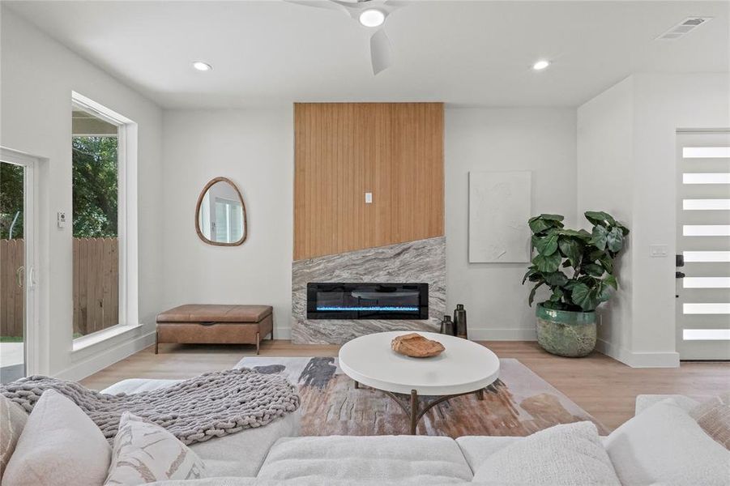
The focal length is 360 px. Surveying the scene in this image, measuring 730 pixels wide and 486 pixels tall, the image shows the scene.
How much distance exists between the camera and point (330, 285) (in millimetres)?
4172

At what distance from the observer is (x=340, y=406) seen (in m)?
2.51

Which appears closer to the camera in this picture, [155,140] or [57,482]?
[57,482]

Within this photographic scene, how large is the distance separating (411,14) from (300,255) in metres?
2.64

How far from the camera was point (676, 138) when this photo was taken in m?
3.53

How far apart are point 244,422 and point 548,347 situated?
11.2ft

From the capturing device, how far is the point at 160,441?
3.15 ft

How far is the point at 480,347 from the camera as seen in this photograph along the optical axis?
8.53 ft

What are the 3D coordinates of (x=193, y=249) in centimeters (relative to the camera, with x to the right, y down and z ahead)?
(-211, 8, 440)

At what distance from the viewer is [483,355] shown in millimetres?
2414

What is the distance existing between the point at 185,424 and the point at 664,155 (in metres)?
4.43

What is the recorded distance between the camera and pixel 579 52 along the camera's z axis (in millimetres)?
3031

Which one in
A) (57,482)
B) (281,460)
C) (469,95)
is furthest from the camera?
(469,95)

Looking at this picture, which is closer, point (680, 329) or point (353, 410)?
point (353, 410)

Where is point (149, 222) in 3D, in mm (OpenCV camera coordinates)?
(-2498, -240, 4148)

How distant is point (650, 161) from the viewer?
3455 mm

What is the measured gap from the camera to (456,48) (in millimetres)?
2947

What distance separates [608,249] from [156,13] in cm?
435

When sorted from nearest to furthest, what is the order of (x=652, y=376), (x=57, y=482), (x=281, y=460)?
(x=57, y=482), (x=281, y=460), (x=652, y=376)

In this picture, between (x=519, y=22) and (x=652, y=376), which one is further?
(x=652, y=376)

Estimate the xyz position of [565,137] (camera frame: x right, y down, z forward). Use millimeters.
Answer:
(2436, -1287, 4355)

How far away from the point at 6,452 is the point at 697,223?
4999mm

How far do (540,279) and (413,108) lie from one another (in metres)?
2.39
